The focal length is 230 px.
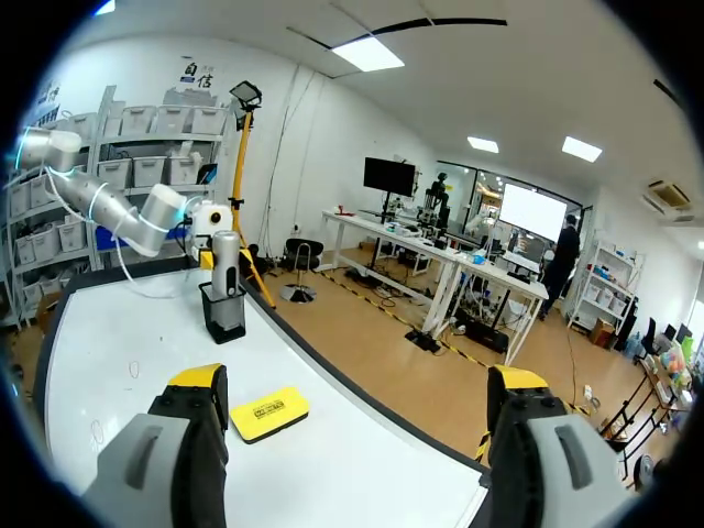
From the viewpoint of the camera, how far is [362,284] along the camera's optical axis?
2.73 metres

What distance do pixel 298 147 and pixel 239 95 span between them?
4.557 feet

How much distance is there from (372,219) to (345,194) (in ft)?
3.33

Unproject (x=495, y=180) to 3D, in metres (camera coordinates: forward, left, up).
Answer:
(4.580, -3.316, 2.131)

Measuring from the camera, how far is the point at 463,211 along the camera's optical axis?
5.21m

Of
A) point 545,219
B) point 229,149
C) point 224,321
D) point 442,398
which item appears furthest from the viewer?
point 229,149

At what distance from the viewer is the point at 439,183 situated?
3637mm

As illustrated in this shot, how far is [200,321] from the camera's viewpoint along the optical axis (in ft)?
1.35

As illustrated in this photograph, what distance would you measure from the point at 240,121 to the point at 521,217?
2.65 meters

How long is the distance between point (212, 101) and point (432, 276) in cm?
370.0

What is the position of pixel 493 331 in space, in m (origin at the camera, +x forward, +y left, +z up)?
(2.050, -1.405, -0.645)

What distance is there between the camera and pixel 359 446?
0.821ft

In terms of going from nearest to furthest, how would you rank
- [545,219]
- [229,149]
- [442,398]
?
[442,398], [545,219], [229,149]

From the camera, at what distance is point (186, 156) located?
4.206ft

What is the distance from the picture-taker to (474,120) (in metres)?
2.81

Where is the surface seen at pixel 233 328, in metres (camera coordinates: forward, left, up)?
(0.402, 0.245, -0.117)

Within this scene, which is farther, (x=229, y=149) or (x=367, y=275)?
(x=367, y=275)

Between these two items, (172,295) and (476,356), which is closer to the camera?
(172,295)

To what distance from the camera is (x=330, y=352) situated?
1.55 metres

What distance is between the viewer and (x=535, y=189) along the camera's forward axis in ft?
13.04

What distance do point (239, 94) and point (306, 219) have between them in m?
2.00

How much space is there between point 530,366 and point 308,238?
10.350 feet
